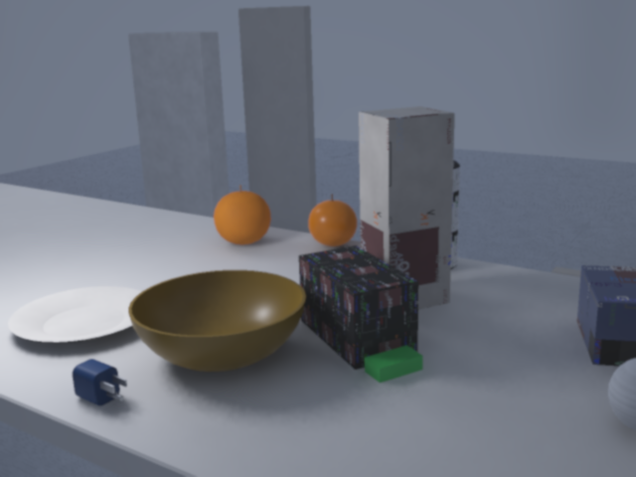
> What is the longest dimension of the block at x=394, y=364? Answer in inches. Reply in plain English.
Judging from the image, the block at x=394, y=364 is about 2.1 in long.
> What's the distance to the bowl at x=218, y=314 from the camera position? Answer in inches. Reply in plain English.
Along the camera's viewing axis, the bowl at x=218, y=314 is 29.2 in out.
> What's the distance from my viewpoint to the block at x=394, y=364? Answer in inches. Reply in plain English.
The camera sees the block at x=394, y=364 at a depth of 24.8 in.
